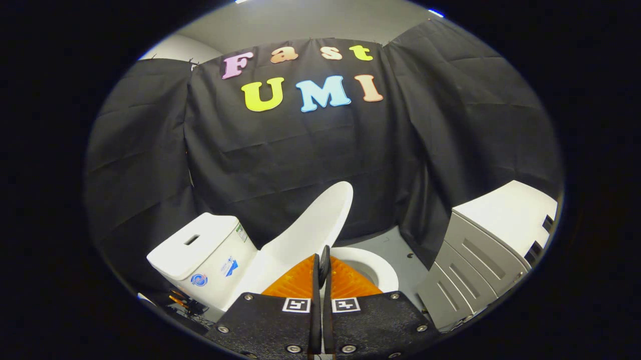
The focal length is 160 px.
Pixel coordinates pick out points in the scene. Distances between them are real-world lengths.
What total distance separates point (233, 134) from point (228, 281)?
1.05 metres

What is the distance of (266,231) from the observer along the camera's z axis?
1124mm

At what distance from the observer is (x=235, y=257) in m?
0.39

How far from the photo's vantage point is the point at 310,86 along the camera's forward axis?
1.00 meters

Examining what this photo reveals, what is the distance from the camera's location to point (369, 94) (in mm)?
1028

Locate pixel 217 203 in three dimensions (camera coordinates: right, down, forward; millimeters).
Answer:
(-796, 139, 1020)

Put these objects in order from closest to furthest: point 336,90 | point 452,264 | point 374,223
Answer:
point 452,264 < point 336,90 < point 374,223

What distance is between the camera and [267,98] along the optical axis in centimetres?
98.5

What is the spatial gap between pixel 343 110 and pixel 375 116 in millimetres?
238

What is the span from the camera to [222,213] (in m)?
1.04

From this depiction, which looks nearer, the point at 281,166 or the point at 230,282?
the point at 230,282

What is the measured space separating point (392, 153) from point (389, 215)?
1.836 ft

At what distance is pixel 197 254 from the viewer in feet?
0.90

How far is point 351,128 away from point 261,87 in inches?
30.98

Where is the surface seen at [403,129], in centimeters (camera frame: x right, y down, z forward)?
(57.8, -48.9, 104.8)

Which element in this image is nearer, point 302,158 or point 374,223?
point 302,158

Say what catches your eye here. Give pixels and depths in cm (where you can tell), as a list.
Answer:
- grey cabinet (475, 265)
- white seat ring (373, 265)
- white ceramic cistern (200, 255): 27.6 cm
- smooth white plastic toilet lid (313, 227)

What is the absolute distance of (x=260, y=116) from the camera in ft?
3.26
